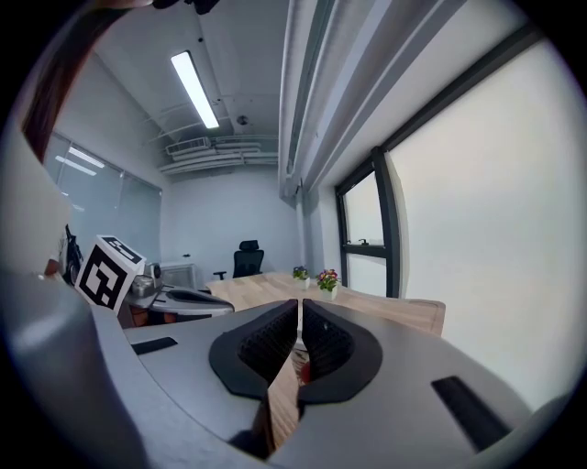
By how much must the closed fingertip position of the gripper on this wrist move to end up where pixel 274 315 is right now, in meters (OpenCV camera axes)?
(-0.009, 0.000, -0.027)

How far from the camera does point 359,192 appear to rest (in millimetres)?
1469

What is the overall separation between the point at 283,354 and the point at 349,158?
58.28 inches

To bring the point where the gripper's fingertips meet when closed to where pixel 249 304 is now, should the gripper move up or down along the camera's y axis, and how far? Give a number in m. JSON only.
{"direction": "down", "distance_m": 0.320}

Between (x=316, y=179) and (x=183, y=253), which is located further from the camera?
(x=183, y=253)

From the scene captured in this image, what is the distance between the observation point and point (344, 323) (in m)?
0.065

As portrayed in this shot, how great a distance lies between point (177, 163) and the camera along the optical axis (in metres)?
2.183

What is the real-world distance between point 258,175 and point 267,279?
253.3 cm

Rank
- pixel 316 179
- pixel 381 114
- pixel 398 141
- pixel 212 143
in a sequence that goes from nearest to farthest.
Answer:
pixel 381 114
pixel 398 141
pixel 316 179
pixel 212 143

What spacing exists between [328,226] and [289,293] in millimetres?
1284

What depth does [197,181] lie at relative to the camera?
265.3 cm

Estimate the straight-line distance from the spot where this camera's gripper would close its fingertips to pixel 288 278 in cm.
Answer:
109.9

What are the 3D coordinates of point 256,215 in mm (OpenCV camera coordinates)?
(-913, -356, 2819)

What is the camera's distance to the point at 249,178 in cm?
286.0

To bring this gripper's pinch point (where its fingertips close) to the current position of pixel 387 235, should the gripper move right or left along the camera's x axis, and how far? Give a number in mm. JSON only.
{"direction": "right", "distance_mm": 705}

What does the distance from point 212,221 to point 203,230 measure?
0.930ft

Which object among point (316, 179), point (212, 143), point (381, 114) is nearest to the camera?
point (381, 114)

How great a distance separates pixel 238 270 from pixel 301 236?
48.42 inches

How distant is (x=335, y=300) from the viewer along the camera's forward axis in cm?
62.8

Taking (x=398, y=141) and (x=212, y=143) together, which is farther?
(x=212, y=143)

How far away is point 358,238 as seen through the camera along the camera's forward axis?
1.619 meters

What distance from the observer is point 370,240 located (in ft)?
4.514

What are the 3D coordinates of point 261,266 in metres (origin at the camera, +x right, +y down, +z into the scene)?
(-0.781, 0.691, 2.747)

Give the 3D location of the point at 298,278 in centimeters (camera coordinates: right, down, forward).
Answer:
(-0.8, 28.8, 83.2)

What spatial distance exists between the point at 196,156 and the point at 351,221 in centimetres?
313.9

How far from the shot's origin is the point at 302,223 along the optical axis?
2.555 metres

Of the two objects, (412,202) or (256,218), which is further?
(256,218)
